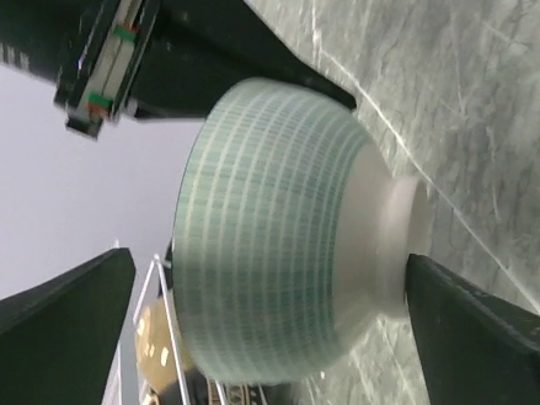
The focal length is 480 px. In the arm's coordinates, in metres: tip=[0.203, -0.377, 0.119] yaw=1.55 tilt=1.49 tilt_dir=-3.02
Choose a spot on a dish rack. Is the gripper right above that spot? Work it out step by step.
Dish rack: at (126, 393)
Going straight down, the gripper lands at: (503, 314)
Gap right in the picture ≈ -0.163 m
Gap up in the picture ≈ -0.018 m
Picture right, in the arm's axes = (cos(yaw), sin(yaw)) = (cos(1.55), sin(1.55)) = (0.021, 1.000)
Picture up, in the arm's axes = (-sin(yaw), cos(yaw)) = (-1.000, 0.021)
Move = gap right × picture right + gap up × picture up = -0.163 × (0.021, 1.000) + (-0.018) × (-1.000, 0.021) = (0.015, -0.163) m
Target = tip + move = (0.203, -0.377) + (0.015, -0.163) = (0.218, -0.540) m
Length of the move = √(0.015² + (-0.163)²) = 0.164 m
Lined up (within 0.02 m)? 0.164 ≥ 0.02, so no
